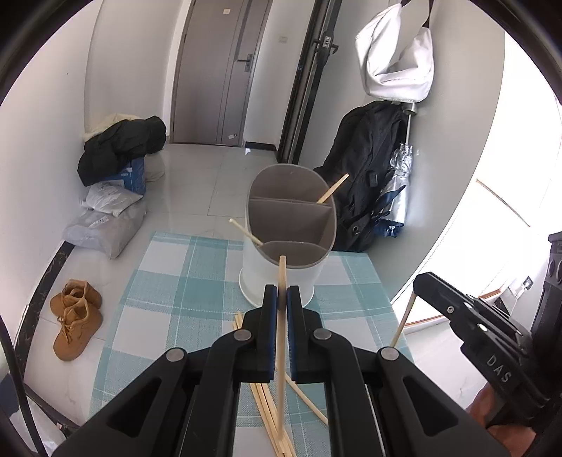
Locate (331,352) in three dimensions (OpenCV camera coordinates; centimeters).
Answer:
(1.8, 3.9, 6.7)

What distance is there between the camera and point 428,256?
1.299 ft

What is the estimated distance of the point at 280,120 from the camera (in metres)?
2.102

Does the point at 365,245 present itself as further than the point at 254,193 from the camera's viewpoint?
Yes

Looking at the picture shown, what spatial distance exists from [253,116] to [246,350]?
2.417 m

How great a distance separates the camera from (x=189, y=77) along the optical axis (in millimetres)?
1634

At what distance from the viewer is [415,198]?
42.8cm

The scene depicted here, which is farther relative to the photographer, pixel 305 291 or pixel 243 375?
pixel 305 291

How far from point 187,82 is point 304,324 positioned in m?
2.501

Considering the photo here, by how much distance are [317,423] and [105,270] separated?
37.14 inches

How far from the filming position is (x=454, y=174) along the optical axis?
0.314 meters

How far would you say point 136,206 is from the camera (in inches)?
36.36

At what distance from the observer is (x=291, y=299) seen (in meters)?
0.104

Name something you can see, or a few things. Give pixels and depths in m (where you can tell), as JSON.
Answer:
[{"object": "upright chopstick", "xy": [281, 352]}, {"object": "white utensil holder", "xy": [255, 278], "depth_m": 0.261}, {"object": "black backpack", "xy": [365, 165], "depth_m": 0.428}, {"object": "teal checked mat", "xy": [169, 281], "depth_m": 0.294}]

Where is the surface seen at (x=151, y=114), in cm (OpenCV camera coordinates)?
(-120.1, -116.5, 150.2)

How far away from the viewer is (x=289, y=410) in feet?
0.622

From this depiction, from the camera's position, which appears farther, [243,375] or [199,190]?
[199,190]

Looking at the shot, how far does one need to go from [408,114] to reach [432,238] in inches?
11.88
